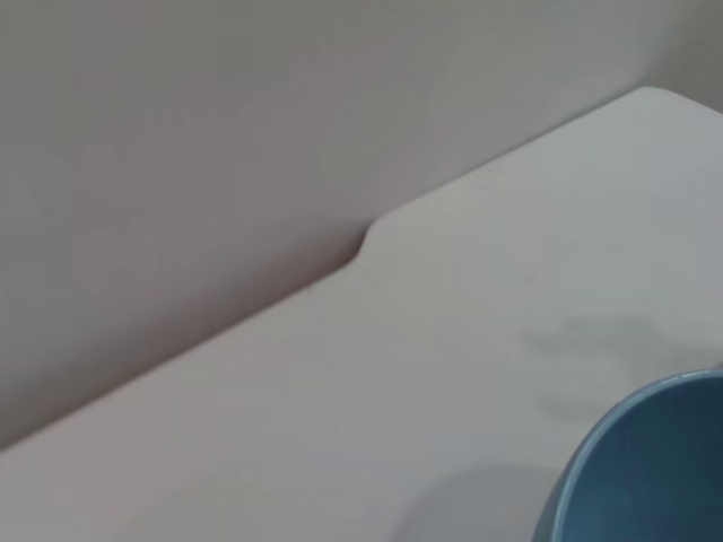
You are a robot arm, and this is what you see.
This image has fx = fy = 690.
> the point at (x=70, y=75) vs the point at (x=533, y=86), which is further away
The point at (x=533, y=86)
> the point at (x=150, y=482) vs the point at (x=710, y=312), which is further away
The point at (x=710, y=312)
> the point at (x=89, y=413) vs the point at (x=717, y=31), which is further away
The point at (x=717, y=31)
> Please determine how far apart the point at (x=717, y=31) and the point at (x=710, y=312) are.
41.0 centimeters
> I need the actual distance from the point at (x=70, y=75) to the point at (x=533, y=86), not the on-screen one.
34.2 centimeters
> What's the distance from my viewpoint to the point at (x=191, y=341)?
39.3 centimeters
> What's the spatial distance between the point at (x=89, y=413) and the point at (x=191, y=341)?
7.2 centimeters
